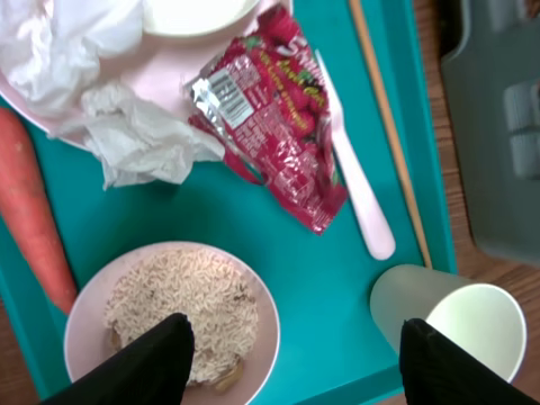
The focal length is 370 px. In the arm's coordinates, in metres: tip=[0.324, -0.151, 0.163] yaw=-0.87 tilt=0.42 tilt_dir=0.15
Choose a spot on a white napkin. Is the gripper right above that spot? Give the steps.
White napkin: at (145, 145)
Spot straight below the gripper: (242, 228)
Gap right in the image ≈ -0.053 m
Gap up in the image ≈ 0.053 m
Image right, in the arm's axes = (cos(yaw), sin(yaw)) = (cos(-0.87), sin(-0.87)) = (0.645, -0.764)
Image up, in the arm's axes = (-sin(yaw), cos(yaw)) = (0.764, 0.645)
Move = gap right * image right + gap up * image up = -0.053 * (0.645, -0.764) + 0.053 * (0.764, 0.645) = (0.006, 0.075) m
New position = tip + move = (0.324, -0.151) + (0.006, 0.075) = (0.330, -0.076) m
Length of the move = sqrt(0.006^2 + 0.075^2) = 0.075 m
Lined up (within 0.02 m)? 0.075 >= 0.02, so no
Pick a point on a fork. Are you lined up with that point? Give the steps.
Fork: at (378, 236)
Spot straight below the gripper: (242, 228)
Gap right in the image ≈ 0.101 m
Gap up in the image ≈ -0.009 m
Image right, in the arm's axes = (cos(yaw), sin(yaw)) = (cos(-0.87), sin(-0.87)) = (0.645, -0.764)
Image up, in the arm's axes = (-sin(yaw), cos(yaw)) = (0.764, 0.645)
Move = gap right * image right + gap up * image up = 0.101 * (0.645, -0.764) + (-0.009) * (0.764, 0.645) = (0.058, -0.083) m
New position = tip + move = (0.324, -0.151) + (0.058, -0.083) = (0.382, -0.234) m
Length of the move = sqrt(0.058^2 + (-0.083)^2) = 0.101 m
Lined up (within 0.02 m)? 0.101 >= 0.02, so no
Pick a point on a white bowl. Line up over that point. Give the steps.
White bowl: at (88, 349)
Spot straight below the gripper: (242, 228)
Gap right in the image ≈ -0.095 m
Gap up in the image ≈ -0.065 m
Image right, in the arm's axes = (cos(yaw), sin(yaw)) = (cos(-0.87), sin(-0.87)) = (0.645, -0.764)
Image up, in the arm's axes = (-sin(yaw), cos(yaw)) = (0.764, 0.645)
Move = gap right * image right + gap up * image up = -0.095 * (0.645, -0.764) + (-0.065) * (0.764, 0.645) = (-0.111, 0.031) m
New position = tip + move = (0.324, -0.151) + (-0.111, 0.031) = (0.213, -0.120) m
Length of the move = sqrt((-0.111)^2 + 0.031^2) = 0.115 m
Lined up before the move (within 0.02 m)? 0.115 >= 0.02, so no
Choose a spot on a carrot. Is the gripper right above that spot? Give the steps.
Carrot: at (0, 151)
Spot straight below the gripper: (242, 228)
Gap right in the image ≈ -0.136 m
Gap up in the image ≈ 0.050 m
Image right, in the arm's axes = (cos(yaw), sin(yaw)) = (cos(-0.87), sin(-0.87)) = (0.645, -0.764)
Image up, in the arm's axes = (-sin(yaw), cos(yaw)) = (0.764, 0.645)
Move = gap right * image right + gap up * image up = -0.136 * (0.645, -0.764) + 0.050 * (0.764, 0.645) = (-0.050, 0.136) m
New position = tip + move = (0.324, -0.151) + (-0.050, 0.136) = (0.274, -0.015) m
Length of the move = sqrt((-0.050)^2 + 0.136^2) = 0.145 m
Lined up (within 0.02 m)? 0.145 >= 0.02, so no
